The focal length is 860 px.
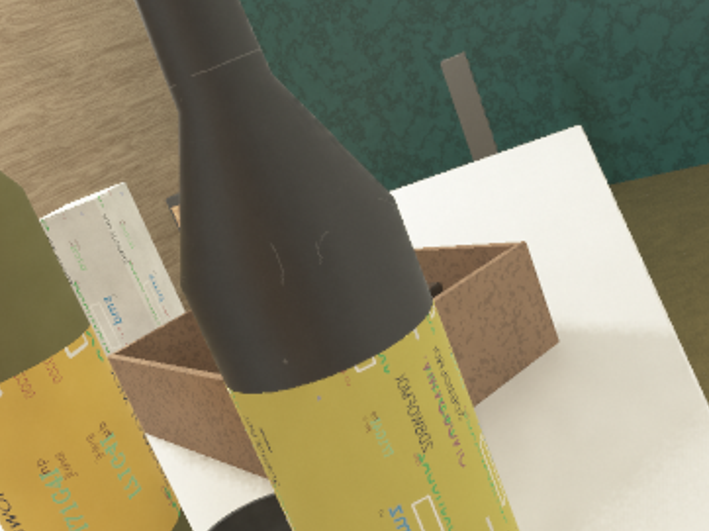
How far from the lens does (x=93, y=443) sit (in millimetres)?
417

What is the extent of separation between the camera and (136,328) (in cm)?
82.1

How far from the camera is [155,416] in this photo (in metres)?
0.682

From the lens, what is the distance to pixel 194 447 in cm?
64.2

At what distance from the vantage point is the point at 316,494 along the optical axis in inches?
10.70

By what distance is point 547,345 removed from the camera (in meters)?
0.588

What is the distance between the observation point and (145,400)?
683 millimetres

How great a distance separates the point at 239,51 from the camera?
0.259m

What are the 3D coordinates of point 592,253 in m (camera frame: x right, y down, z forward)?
(0.197, -0.009, 0.739)

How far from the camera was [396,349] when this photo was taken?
26.3cm

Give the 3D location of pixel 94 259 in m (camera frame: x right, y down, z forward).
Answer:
(-0.246, -0.005, 0.805)
